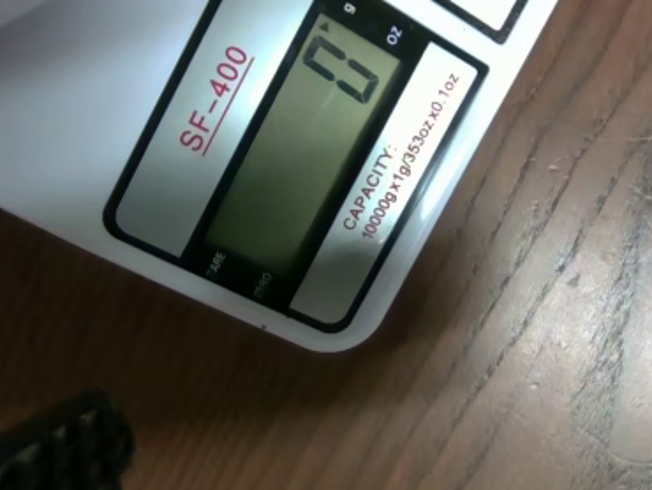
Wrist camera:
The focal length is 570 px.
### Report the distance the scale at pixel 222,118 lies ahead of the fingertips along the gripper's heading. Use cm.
4.3 cm

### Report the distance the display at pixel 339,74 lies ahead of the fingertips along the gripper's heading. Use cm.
5.0 cm

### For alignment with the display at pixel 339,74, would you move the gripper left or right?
left

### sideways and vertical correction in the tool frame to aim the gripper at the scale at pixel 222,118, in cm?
left by 3.5 cm, up by 4.1 cm

